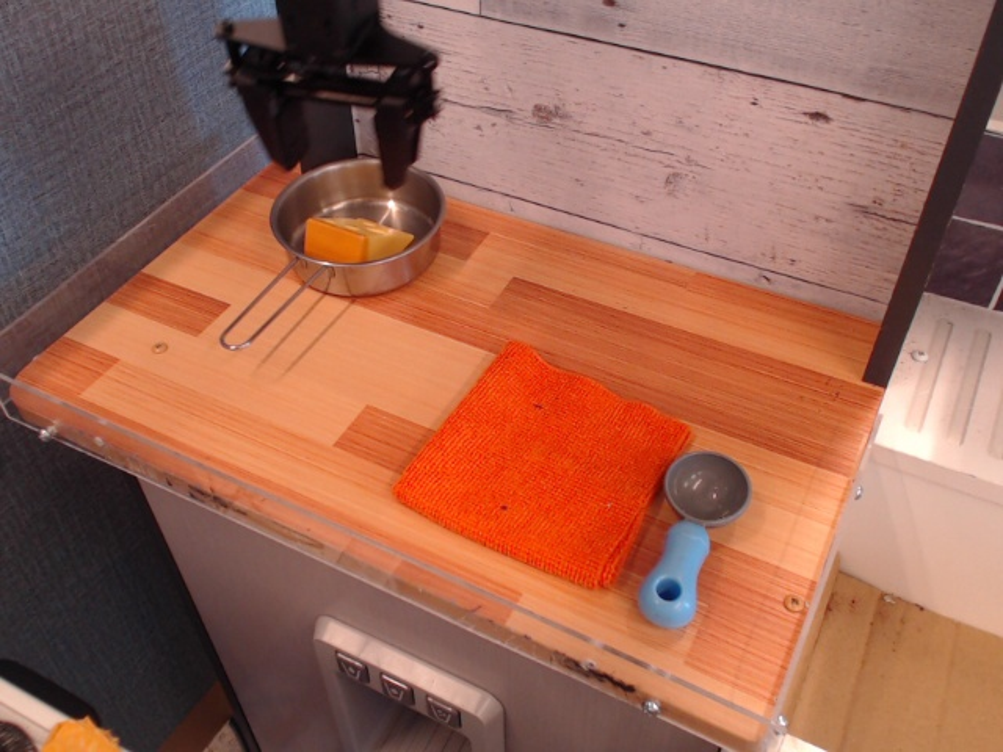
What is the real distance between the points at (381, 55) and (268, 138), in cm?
7.5
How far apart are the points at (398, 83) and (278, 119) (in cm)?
6.8
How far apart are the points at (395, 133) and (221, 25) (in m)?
0.092
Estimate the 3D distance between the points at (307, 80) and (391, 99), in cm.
4.4
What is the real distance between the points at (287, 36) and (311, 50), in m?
0.011
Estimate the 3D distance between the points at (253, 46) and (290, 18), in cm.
2.9
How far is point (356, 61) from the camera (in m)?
0.407
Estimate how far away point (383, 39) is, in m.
0.418
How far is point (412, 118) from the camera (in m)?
0.428
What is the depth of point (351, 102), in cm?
43.1
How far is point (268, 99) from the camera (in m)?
0.434
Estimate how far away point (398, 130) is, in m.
0.423
